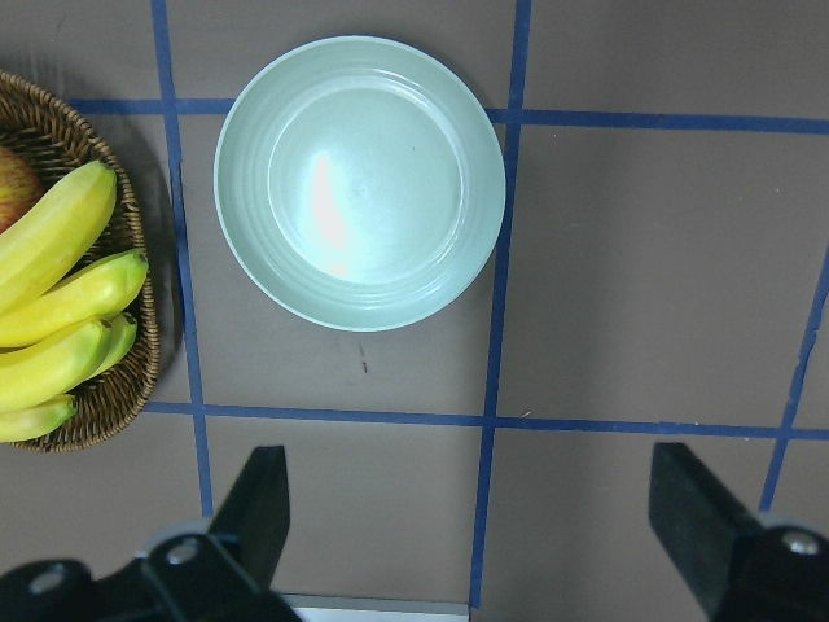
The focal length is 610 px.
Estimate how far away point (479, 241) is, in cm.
42.1
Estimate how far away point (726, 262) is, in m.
0.441
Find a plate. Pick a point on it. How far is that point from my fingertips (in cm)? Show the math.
Where the fingertips would meet: at (468, 456), depth ~ 15.9 cm
Plate: at (359, 182), depth ~ 42.3 cm
Ahead = object depth - fingertip depth = 42.3 - 15.9 = 26.4 cm
Right of the fingertips ~ -5.7 cm
Down from the fingertips ~ -12.7 cm
Total distance = sqrt(ahead**2 + right**2 + down**2) = sqrt(26.4**2 + (-5.7)**2 + (-12.7)**2) = 29.8 cm
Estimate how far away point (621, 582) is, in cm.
54.0
